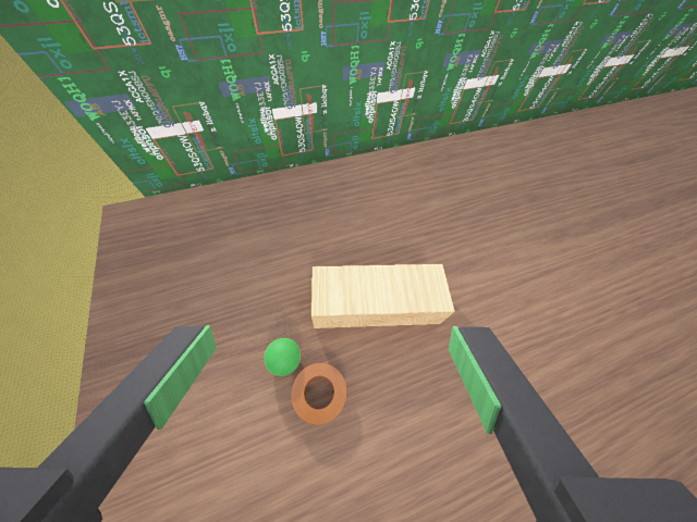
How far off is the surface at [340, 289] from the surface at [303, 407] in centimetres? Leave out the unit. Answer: 12.8
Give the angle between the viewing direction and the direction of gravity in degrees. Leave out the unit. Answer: 30
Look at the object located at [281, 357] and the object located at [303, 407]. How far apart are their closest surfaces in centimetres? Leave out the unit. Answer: 0.6
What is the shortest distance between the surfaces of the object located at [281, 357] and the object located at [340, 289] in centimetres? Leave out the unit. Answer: 2.9
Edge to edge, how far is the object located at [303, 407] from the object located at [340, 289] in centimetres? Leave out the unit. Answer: 4.4
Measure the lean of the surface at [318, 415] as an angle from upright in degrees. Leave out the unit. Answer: 90
